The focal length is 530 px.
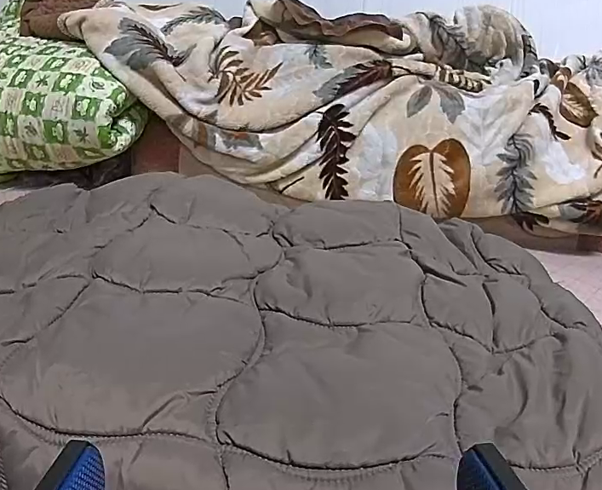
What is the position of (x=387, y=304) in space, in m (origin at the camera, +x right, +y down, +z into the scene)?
(0.046, 0.031, 0.277)

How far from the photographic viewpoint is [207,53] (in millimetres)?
784

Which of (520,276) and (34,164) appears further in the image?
(34,164)

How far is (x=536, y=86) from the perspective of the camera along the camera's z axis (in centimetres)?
77.6

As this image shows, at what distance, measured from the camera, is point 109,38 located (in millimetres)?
732

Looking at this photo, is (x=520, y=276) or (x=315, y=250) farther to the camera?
(x=520, y=276)

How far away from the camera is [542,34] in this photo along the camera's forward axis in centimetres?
93.9

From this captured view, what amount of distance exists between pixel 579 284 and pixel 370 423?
0.511 metres

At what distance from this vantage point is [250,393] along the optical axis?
20.3 cm

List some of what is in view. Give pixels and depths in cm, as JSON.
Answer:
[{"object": "grey-brown quilted padded garment", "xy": [221, 372], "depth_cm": 21.4}]

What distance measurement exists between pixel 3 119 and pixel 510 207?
76.4 centimetres

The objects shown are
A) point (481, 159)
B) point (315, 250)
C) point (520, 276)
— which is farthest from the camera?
point (481, 159)

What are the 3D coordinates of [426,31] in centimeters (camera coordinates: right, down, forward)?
(21.8, -37.6, 84.5)

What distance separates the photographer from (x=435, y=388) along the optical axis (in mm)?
218

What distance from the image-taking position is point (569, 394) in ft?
0.689

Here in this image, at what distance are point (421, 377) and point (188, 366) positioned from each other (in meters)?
0.102

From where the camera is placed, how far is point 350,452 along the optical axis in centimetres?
17.9

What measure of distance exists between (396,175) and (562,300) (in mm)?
431
